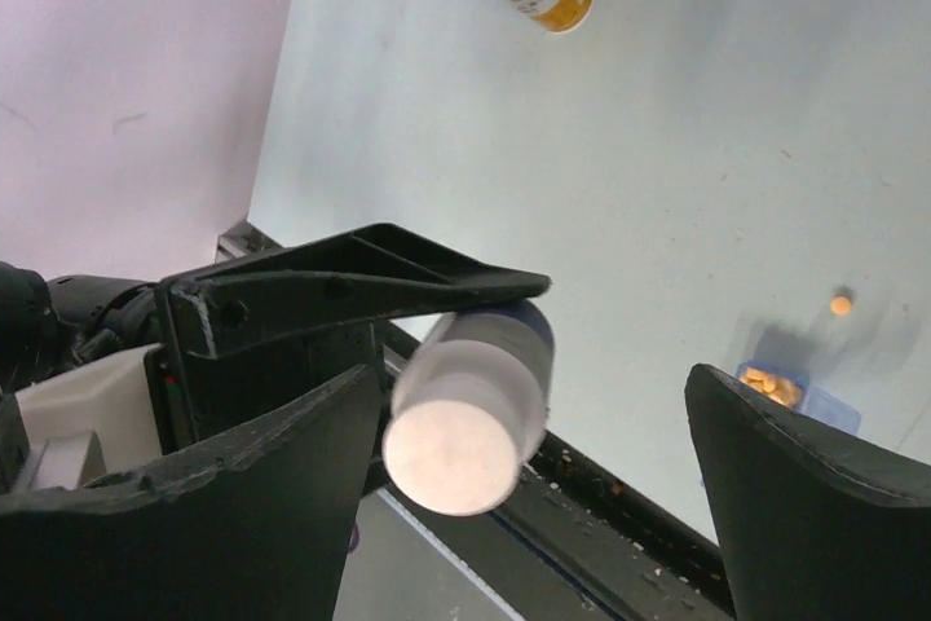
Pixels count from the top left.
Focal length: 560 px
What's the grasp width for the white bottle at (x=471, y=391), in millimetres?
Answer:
48 mm
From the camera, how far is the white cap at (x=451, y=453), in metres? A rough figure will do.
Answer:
0.15 m
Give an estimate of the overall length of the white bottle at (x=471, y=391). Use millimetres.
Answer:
71 mm
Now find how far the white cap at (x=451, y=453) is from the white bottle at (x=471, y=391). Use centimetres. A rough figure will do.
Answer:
2 cm
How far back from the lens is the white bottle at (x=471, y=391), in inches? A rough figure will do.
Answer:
6 in
